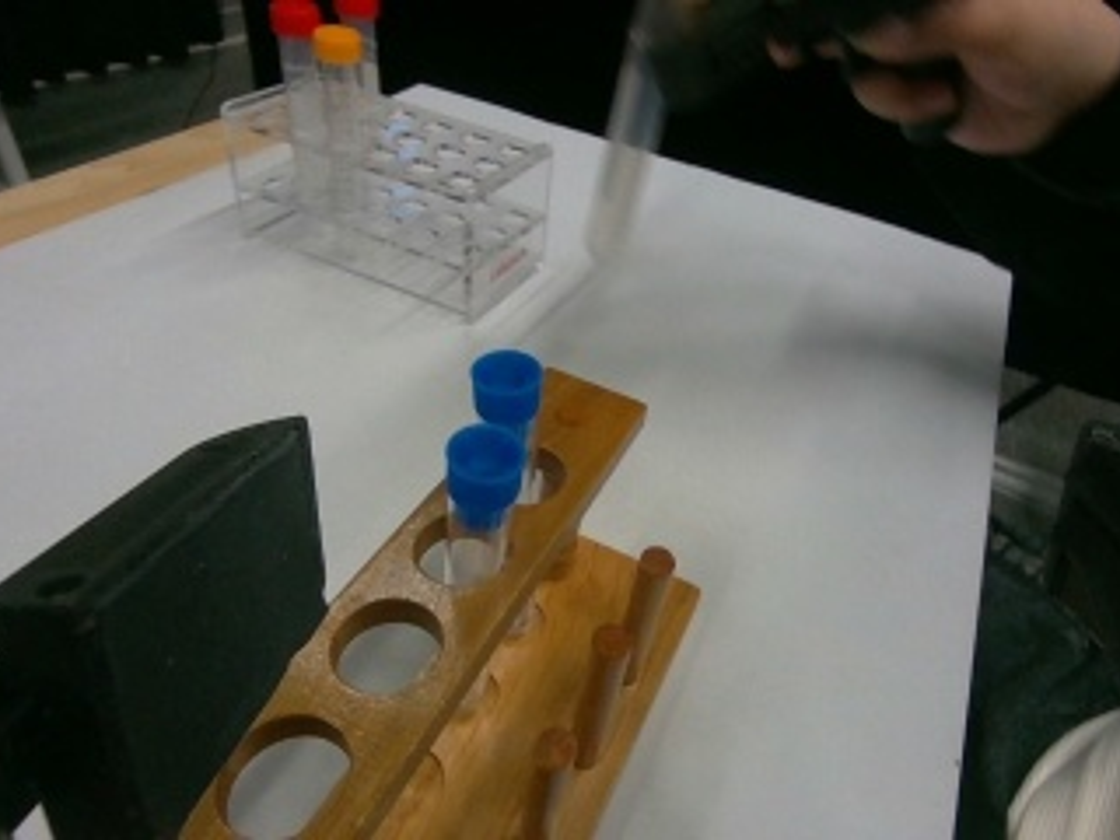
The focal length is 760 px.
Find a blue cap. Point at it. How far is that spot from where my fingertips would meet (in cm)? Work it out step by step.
Where the fingertips would meet: pixel (677, 471), depth ≈ 11.4 cm
Blue cap: pixel (505, 372), depth ≈ 17.8 cm
Forward = object depth - fingertip depth = 17.8 - 11.4 = 6.4 cm
Right of the fingertips ≈ -3.5 cm
Down from the fingertips ≈ -1.9 cm
Distance = sqrt(forward^2 + right^2 + down^2) = sqrt(6.4^2 + (-3.5)^2 + (-1.9)^2) = 7.5 cm
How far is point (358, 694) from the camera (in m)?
0.149
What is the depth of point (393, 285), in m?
0.410
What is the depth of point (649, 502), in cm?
31.8
